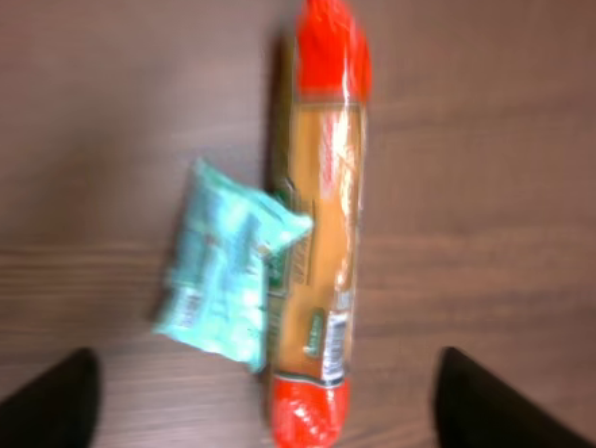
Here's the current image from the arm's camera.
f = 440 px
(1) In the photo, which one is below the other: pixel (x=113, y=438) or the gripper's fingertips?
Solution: pixel (x=113, y=438)
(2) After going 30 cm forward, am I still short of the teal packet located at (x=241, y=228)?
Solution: no
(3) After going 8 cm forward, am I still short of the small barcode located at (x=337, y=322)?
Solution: yes
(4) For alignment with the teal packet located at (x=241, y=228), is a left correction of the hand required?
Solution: yes
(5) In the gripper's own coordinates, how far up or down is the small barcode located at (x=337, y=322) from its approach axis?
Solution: down by 12.4 cm
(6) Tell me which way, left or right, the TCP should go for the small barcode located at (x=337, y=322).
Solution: right
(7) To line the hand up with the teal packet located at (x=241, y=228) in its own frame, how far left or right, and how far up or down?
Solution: left by 1.2 cm, down by 6.8 cm
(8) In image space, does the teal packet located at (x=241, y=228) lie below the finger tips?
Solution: no
